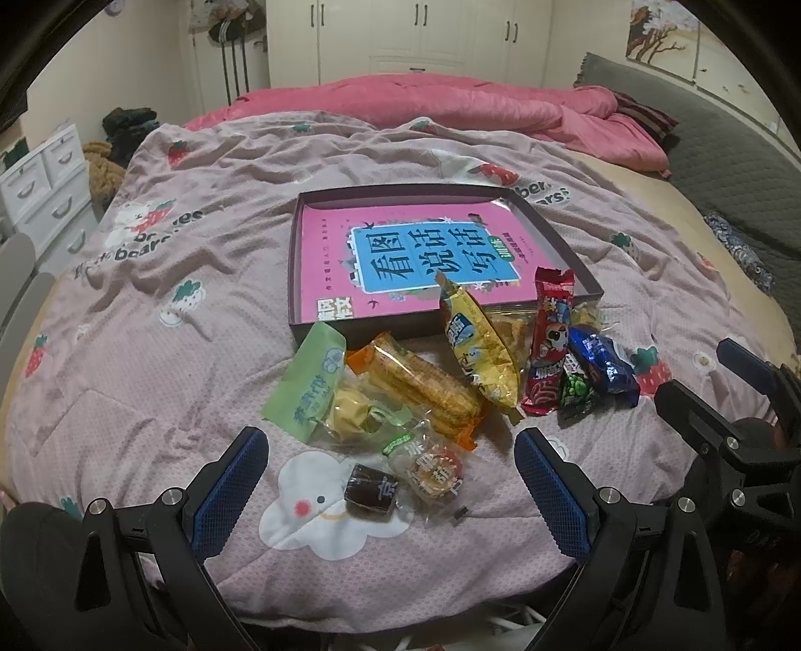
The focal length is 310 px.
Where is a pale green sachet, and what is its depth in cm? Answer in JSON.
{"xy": [307, 383], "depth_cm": 20.3}
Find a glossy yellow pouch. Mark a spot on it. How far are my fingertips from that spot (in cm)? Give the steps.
Where the fingertips would meet: pixel (393, 423), depth: about 13.1 cm
Glossy yellow pouch: pixel (481, 353), depth: about 20.1 cm
Ahead = object depth - fingertip depth = 20.1 - 13.1 = 7.0 cm
Right of the fingertips: about 5.8 cm
Down from the fingertips: about -2.8 cm
Distance = sqrt(ahead^2 + right^2 + down^2) = sqrt(7.0^2 + 5.8^2 + (-2.8)^2) = 9.5 cm
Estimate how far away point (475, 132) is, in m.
0.570
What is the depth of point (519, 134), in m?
0.559
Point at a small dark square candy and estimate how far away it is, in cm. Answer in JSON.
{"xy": [372, 496], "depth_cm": 16.6}
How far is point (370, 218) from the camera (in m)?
0.364
